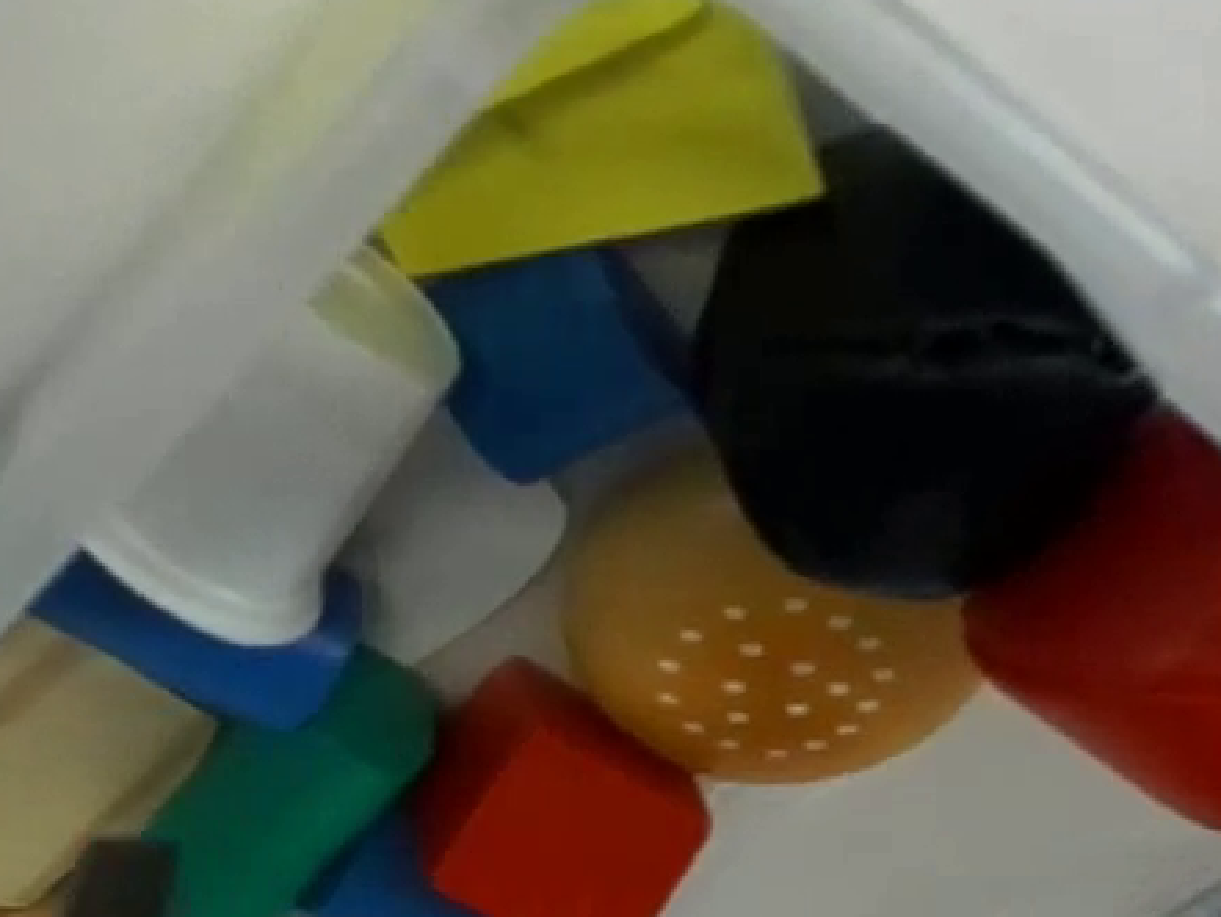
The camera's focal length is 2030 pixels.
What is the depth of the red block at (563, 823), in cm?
34.2
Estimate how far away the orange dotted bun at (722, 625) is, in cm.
33.2
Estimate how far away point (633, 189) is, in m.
0.267
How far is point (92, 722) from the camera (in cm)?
34.6
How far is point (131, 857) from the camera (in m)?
0.152
